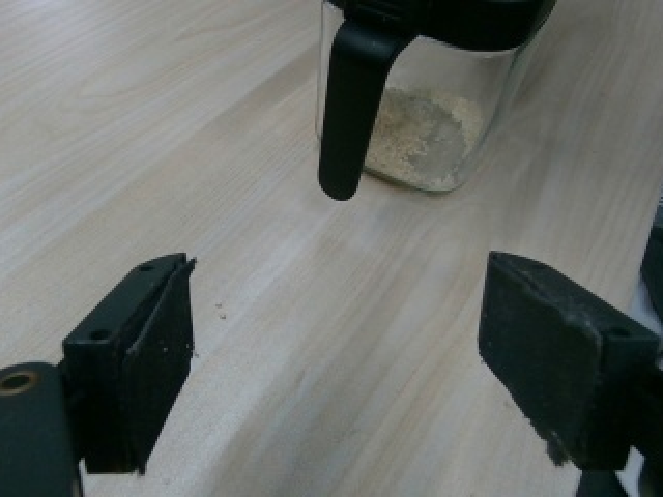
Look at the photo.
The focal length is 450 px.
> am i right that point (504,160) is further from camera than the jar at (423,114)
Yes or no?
Yes
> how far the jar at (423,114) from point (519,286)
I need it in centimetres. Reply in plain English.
The Euclidean distance from the jar at (423,114) to point (519,286) measures 9.5 cm.
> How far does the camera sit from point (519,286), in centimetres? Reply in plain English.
Relative to the camera, point (519,286) sits at a depth of 8.8 cm.
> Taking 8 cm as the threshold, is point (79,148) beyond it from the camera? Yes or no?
Yes
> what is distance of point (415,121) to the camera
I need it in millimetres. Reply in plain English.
Measured from the camera, point (415,121) is 168 mm away.
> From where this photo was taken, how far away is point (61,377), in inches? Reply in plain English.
Measured from the camera, point (61,377) is 2.5 in away.
